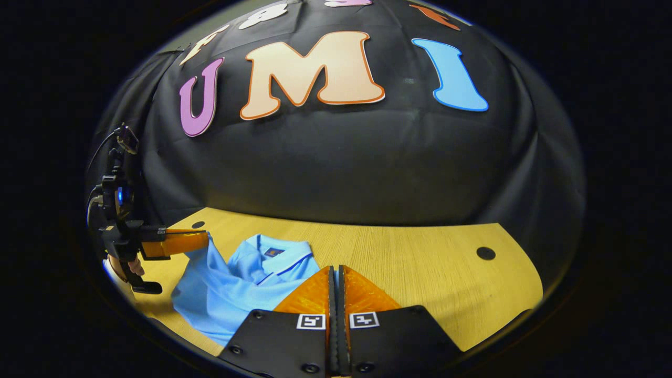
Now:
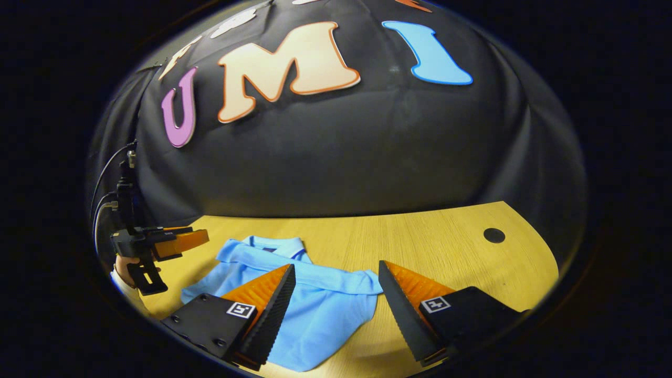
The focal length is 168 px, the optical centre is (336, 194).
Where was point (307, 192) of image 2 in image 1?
[318, 198]
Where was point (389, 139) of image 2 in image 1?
[403, 157]
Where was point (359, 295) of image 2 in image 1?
hidden
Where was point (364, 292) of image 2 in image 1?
hidden
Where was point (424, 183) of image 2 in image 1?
[429, 200]
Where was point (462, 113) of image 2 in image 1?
[472, 139]
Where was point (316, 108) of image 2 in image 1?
[340, 119]
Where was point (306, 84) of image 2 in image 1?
[333, 93]
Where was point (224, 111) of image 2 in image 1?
[247, 108]
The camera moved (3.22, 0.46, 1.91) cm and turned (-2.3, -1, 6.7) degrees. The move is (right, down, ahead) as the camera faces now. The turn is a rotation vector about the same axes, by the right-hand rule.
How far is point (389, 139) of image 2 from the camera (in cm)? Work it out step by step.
In image 1: (403, 157)
Lens distortion: too large to triangulate
Estimated depth ≈ 31.5 cm
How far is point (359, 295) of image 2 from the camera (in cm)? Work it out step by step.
In image 1: hidden, so can't triangulate
Estimated depth ≈ 19.4 cm
